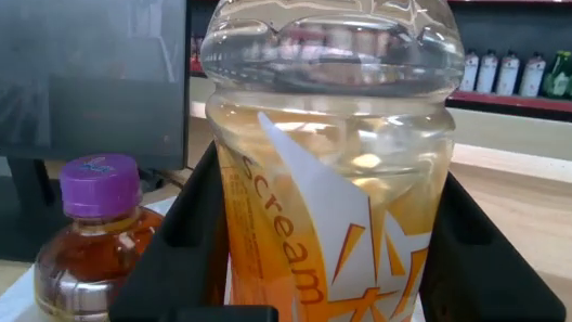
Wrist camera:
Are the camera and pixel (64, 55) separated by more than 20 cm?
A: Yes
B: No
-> A
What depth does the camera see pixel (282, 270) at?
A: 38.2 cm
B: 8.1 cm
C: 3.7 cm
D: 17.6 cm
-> B
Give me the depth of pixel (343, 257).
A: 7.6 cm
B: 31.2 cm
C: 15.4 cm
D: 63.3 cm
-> A
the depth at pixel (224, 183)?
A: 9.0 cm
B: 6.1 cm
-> A
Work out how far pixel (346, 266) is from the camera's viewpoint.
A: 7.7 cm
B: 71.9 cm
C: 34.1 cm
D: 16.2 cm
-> A
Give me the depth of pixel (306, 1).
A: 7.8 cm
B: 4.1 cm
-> A
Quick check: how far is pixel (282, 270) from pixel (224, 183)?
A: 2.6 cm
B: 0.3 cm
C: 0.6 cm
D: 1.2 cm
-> A
